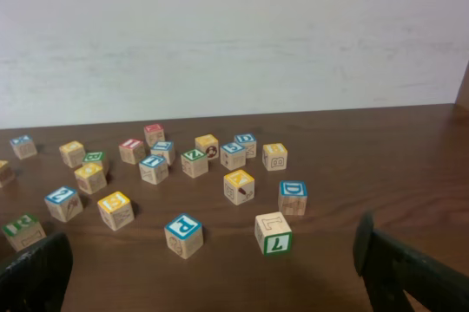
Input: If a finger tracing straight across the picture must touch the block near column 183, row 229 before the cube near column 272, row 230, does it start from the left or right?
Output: Left
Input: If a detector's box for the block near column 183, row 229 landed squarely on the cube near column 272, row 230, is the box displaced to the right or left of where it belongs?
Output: Right
